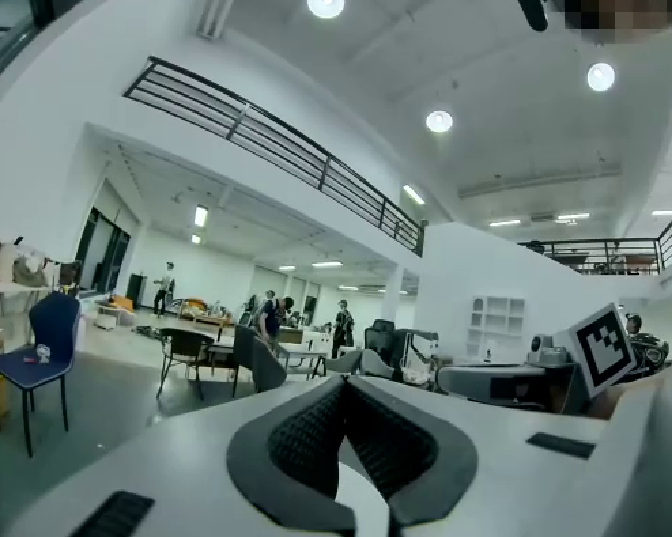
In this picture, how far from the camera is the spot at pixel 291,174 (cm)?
283.0
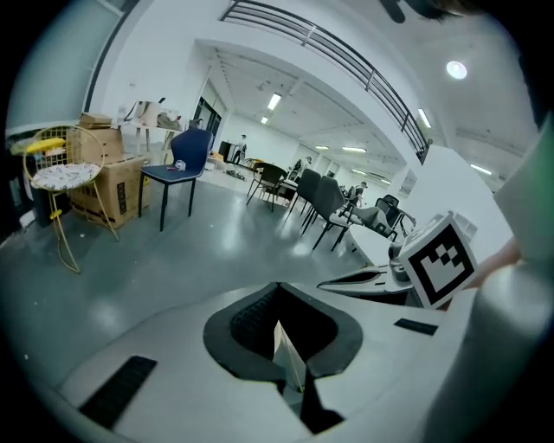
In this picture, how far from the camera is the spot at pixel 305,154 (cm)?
547.7
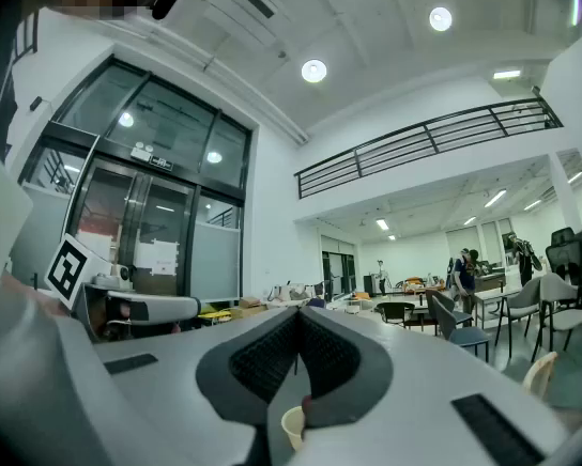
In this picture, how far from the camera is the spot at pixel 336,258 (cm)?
616.3
